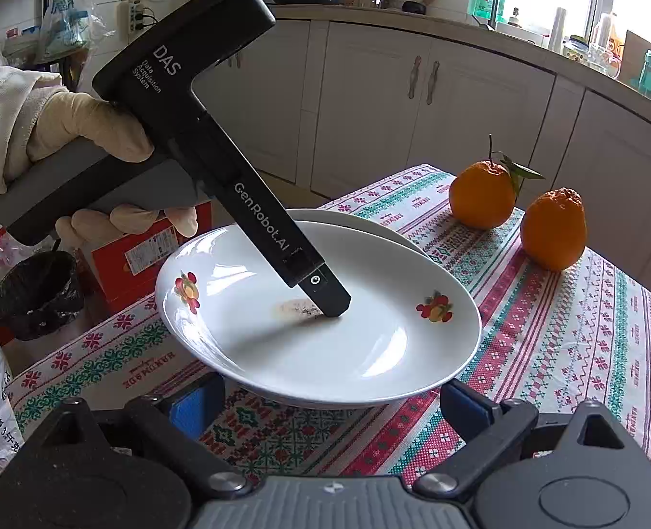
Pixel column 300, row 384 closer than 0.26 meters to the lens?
yep

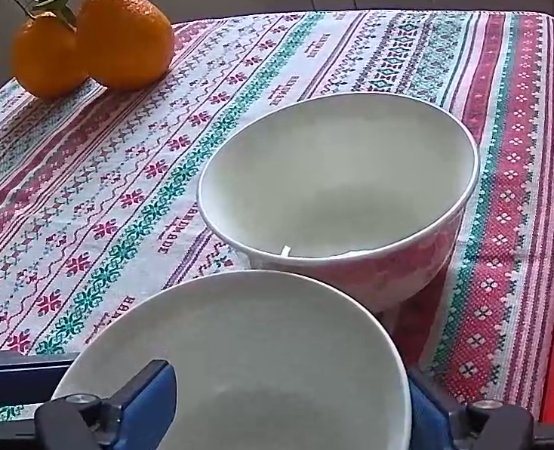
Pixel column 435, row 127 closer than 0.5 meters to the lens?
yep

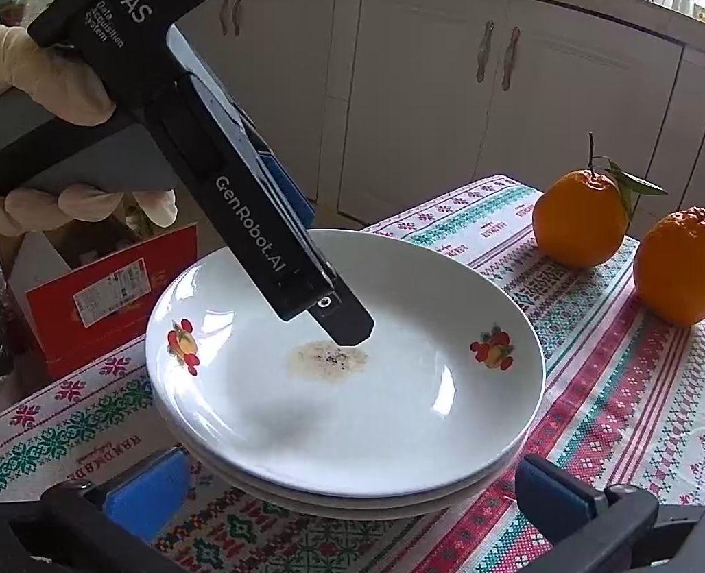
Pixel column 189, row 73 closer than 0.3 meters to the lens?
yep

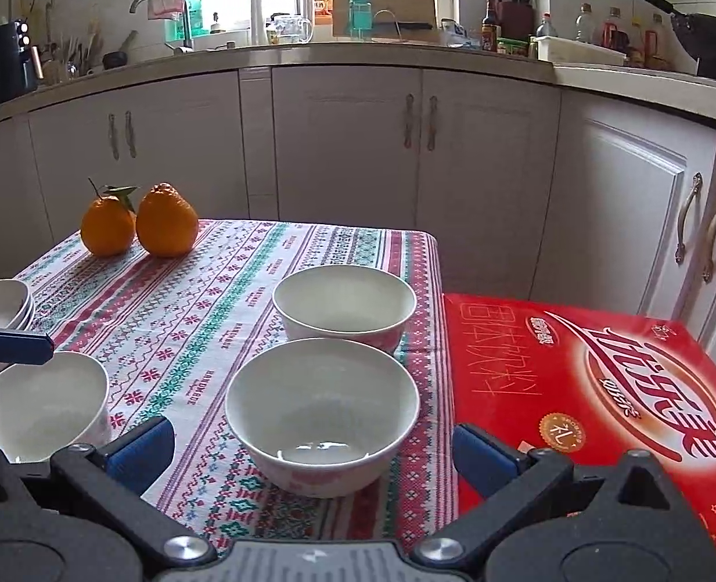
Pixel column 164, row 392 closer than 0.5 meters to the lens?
yep

